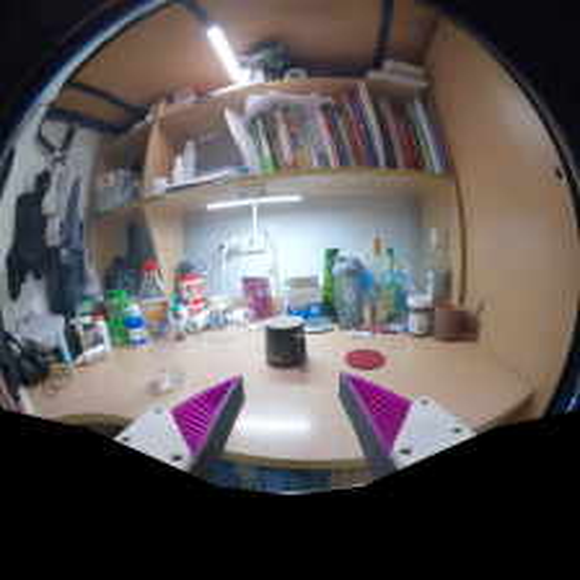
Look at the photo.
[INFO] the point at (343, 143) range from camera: 0.57 meters.
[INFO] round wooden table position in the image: Not in view.
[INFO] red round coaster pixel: (366, 361)
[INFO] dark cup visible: Yes.
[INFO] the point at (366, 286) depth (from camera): 0.68 meters.
